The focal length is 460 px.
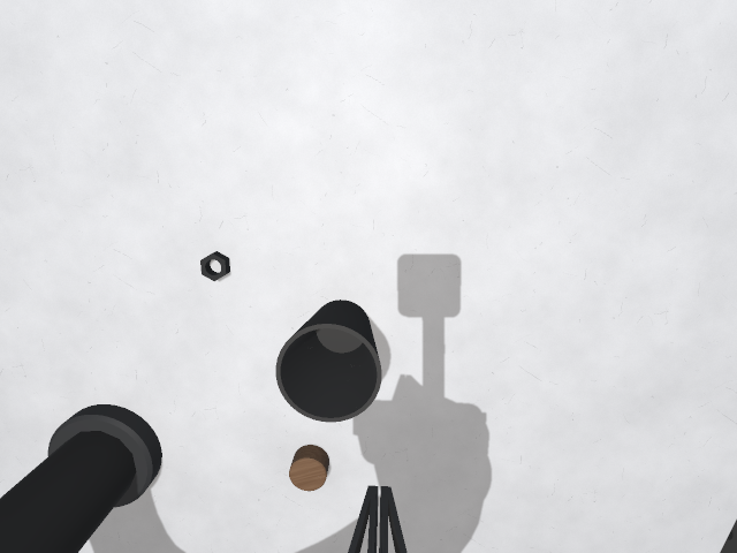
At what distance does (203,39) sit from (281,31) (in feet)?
0.184

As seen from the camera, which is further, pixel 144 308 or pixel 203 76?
pixel 144 308

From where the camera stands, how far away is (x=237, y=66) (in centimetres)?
32.5

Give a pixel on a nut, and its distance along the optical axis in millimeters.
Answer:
(207, 269), 354 millimeters

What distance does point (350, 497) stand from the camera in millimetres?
404

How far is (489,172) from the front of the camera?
1.100 feet

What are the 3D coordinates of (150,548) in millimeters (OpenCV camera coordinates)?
(-204, 254, 425)

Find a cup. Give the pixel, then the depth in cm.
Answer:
(331,364), 35.0 cm

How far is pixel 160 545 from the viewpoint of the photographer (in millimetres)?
424

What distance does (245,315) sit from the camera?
368 mm

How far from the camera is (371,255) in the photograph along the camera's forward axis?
35.3cm

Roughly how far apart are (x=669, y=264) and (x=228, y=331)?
348 mm

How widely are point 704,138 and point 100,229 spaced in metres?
0.454

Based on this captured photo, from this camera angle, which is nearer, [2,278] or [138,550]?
[2,278]

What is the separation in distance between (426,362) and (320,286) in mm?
106

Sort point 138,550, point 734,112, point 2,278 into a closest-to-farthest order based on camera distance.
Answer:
point 734,112 < point 2,278 < point 138,550

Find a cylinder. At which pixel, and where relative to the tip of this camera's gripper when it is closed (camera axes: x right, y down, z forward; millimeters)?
(309, 468), offset (-52, 88, 227)

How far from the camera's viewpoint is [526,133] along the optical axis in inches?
12.91

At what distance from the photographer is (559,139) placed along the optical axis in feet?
1.077

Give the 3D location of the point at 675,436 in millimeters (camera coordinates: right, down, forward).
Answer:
(255, 133, 378)
